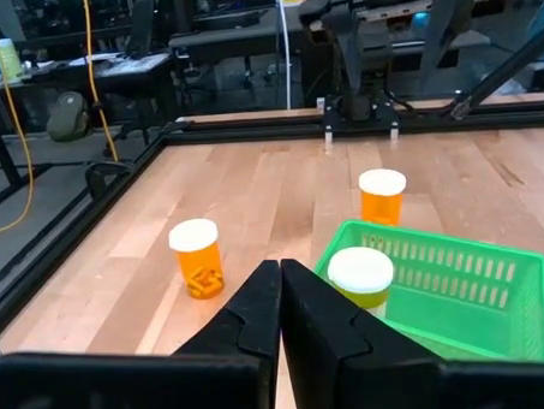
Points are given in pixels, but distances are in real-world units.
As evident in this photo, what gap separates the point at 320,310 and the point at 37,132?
13.469ft

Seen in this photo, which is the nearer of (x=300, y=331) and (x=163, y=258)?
(x=300, y=331)

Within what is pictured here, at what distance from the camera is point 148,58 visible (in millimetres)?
2030

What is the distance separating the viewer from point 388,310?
0.342 meters

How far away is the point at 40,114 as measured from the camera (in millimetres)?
3383

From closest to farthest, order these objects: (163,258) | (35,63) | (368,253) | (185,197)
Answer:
(368,253)
(163,258)
(185,197)
(35,63)

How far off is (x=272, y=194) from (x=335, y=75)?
0.261 metres

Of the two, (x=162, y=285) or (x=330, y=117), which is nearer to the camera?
(x=162, y=285)

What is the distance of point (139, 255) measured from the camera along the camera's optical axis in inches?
17.23

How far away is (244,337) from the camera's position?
0.206 ft

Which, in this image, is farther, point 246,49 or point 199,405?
point 246,49

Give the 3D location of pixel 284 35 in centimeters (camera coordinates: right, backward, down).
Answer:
(2.7, -99.1, -42.4)

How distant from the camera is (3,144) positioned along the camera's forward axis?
8.080ft

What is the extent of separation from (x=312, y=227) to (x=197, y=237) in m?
0.160

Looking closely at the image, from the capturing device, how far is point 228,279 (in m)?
0.391

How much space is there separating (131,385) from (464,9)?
410 millimetres

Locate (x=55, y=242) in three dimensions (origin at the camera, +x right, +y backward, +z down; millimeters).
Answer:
(-262, -445, 46)

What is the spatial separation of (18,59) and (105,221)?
194.3 cm

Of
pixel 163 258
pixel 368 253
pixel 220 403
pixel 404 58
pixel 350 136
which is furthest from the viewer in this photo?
pixel 404 58

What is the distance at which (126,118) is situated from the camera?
10.040 ft

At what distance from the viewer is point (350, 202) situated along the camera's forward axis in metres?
0.502

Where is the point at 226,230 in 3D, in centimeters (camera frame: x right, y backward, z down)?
(-5.7, -47.1, 3.2)

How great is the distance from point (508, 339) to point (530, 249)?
0.130 metres
